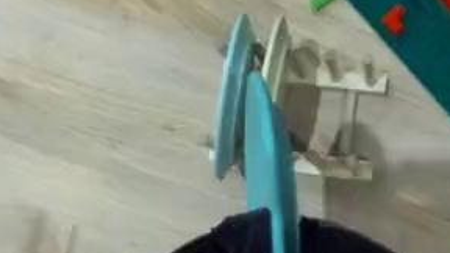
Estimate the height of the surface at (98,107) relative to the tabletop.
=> 0.000 m
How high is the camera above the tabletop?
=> 0.437 m
